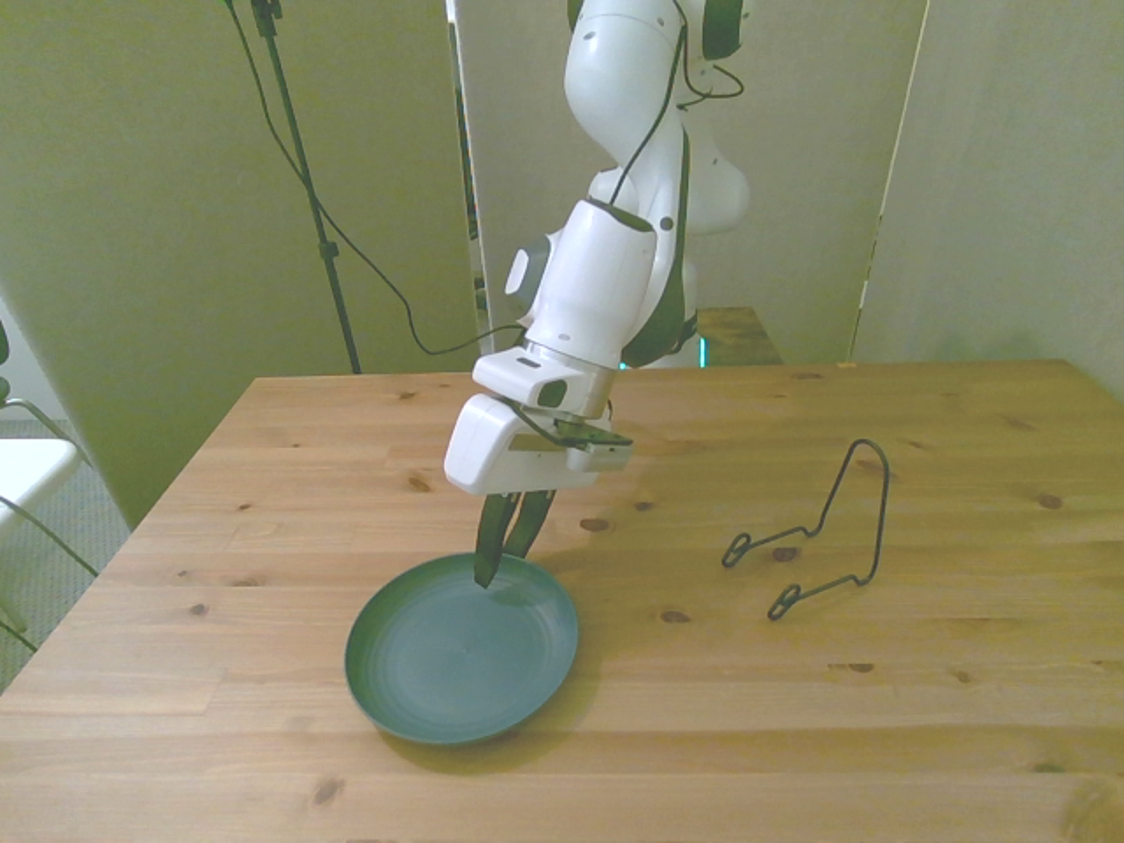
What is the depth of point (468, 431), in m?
0.533
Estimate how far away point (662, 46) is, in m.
0.662
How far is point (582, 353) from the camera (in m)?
0.560
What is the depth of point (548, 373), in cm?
55.1
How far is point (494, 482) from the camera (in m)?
0.546
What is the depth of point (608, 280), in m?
0.551
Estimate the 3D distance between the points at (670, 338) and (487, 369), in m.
0.209
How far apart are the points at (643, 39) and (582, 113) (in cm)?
8.7
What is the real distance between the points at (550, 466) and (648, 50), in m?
0.405
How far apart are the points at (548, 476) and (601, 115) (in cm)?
35.8
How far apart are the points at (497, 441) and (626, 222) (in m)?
0.205
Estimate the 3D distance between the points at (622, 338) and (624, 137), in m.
0.233
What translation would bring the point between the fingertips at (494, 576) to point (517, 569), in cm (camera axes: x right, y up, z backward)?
2.0, 0.4, -1.0
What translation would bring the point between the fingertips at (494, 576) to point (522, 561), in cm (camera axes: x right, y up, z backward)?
2.5, 1.2, -1.1
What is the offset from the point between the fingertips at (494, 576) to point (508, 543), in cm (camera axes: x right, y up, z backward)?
1.2, 2.8, -1.7
